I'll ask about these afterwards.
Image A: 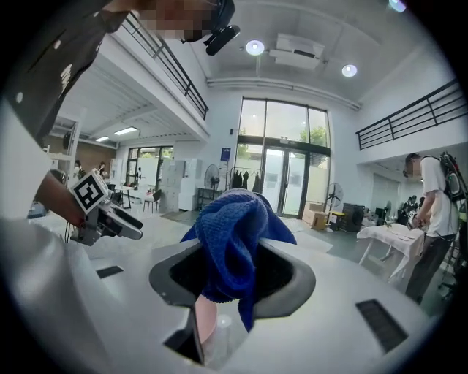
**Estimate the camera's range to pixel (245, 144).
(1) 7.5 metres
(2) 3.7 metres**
(2)

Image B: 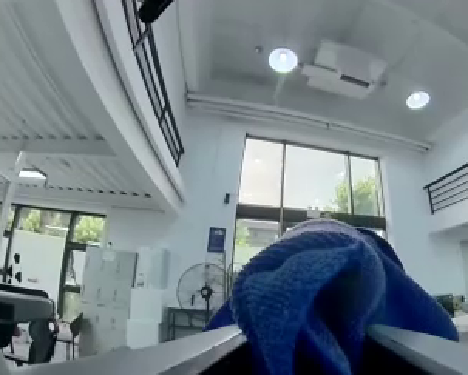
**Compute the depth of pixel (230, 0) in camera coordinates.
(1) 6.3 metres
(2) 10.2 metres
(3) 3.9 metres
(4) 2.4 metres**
(3)

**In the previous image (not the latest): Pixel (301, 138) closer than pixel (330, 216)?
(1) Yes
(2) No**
(2)

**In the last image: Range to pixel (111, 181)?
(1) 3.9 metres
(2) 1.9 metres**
(1)

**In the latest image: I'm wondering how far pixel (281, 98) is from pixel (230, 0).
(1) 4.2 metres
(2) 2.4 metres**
(2)

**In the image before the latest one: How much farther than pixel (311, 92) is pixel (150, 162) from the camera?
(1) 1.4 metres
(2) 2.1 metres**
(1)

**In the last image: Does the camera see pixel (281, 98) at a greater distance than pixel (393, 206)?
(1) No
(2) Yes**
(2)

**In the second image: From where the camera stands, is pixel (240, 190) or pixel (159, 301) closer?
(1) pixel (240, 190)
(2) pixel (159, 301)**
(2)

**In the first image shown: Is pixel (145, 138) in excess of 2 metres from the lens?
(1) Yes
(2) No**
(1)

